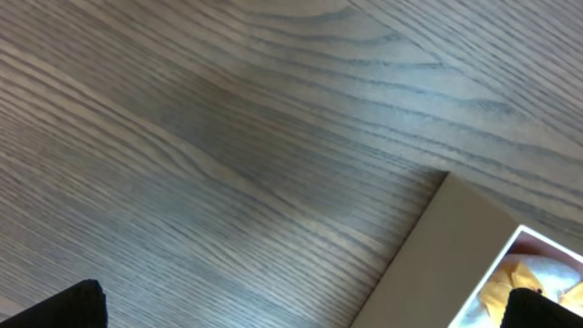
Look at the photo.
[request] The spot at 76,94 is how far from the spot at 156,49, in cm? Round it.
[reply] 6 cm
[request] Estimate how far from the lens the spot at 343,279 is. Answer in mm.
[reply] 277 mm
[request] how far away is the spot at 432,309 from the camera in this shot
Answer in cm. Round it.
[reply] 20 cm
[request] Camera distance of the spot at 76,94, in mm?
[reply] 255 mm
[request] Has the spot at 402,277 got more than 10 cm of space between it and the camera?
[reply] yes
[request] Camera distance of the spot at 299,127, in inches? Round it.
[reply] 10 in
